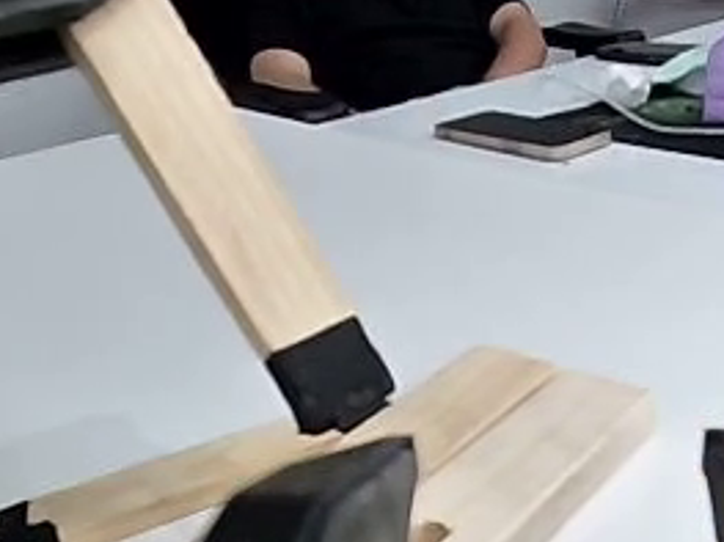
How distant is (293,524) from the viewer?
7.2 cm

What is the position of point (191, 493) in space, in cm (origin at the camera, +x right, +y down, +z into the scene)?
(-5.6, 7.3, 28.0)

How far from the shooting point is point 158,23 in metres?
0.22

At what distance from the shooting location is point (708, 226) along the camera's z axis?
0.46 m

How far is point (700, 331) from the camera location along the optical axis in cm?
34.6

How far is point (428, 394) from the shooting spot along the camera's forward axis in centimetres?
28.9

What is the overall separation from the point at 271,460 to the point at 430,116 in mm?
574

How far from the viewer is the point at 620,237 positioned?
0.46 metres

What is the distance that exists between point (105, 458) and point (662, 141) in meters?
0.49

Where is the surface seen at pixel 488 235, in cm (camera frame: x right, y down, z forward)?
(7.3, -2.1, 49.4)

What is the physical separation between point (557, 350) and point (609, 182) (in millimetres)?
247

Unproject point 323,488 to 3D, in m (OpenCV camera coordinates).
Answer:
(-0.004, 0.020, 0.078)

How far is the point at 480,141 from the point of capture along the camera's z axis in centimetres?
68.8

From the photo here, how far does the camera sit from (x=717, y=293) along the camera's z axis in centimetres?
38.0

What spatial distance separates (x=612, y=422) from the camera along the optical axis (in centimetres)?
25.6
